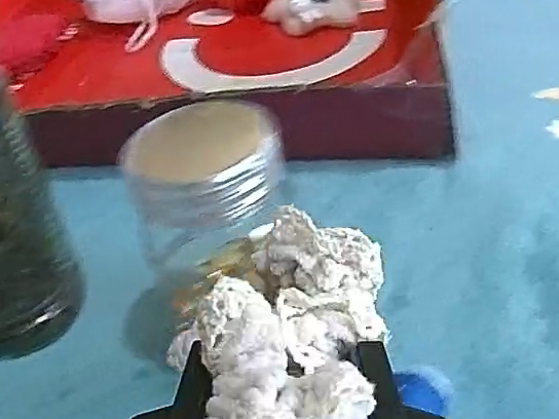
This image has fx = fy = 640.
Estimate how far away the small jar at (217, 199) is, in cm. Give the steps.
Actual size ≈ 3.8 cm
Endpoints: (139, 220), (283, 182)
Size in pixels = √((283 - 139)² + (220 - 182)²) = 149 px
Distance = focal length · actual size / size in pixels = 640 · 3.8 / 149 = 16.3 cm
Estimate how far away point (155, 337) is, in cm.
21.3
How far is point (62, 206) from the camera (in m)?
0.283
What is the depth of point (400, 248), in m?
0.231
